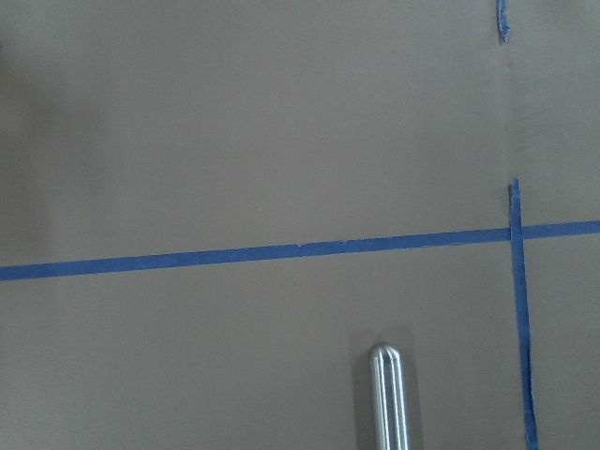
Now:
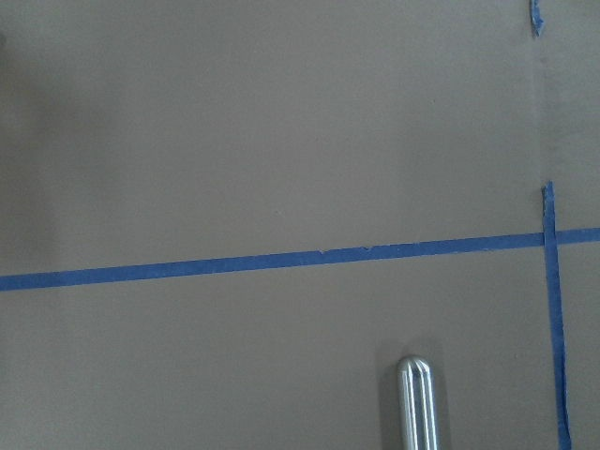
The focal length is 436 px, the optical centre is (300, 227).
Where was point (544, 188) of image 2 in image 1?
[510, 186]
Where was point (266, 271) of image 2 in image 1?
[246, 263]
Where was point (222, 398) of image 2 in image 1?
[204, 383]
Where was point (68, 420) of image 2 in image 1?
[59, 403]
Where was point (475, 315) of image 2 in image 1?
[444, 306]
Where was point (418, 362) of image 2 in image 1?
[388, 349]
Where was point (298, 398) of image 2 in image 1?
[276, 384]
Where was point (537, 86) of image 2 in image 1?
[504, 89]
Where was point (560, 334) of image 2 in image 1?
[525, 324]
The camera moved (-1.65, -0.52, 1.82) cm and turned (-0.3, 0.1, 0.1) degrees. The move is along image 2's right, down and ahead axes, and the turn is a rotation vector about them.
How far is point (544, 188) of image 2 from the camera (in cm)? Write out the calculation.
In image 1: (510, 186)
Lens distortion: small
With the camera's turn undone = (510, 186) rotated by (0.3, -0.1, -0.1) degrees = (509, 183)
Shift in x = 509 − 544 = -35 px
Pixels from centre = 509 − 300 = 209 px
Depth = (focal length × move right − pixels from centre × move ahead) / shift = (436 × (-1.65) − 209 × 1.82) / (-35) = (-719.4 − 380.38) / (-35) = -1099.78 / (-35) = 31.4 cm
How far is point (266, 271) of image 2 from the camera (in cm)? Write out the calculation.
In image 1: (246, 263)
Lens distortion: small
With the camera's turn undone = (246, 263) rotated by (0.3, -0.1, -0.1) degrees = (245, 261)
Shift in x = 245 − 266 = -21 px
Pixels from centre = 245 − 300 = -55 px
Depth = (focal length × move right − pixels from centre × move ahead) / shift = (436 × (-1.65) − (-55) × 1.82) / (-21) = (-719.4 − (-100.1)) / (-21) = -619.3 / (-21) = 29.5 cm
